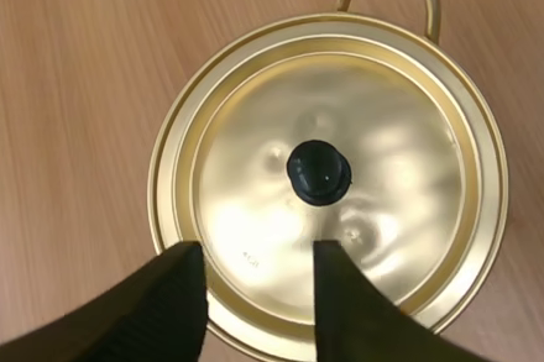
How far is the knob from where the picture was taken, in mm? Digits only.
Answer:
202
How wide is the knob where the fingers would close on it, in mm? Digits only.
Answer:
29
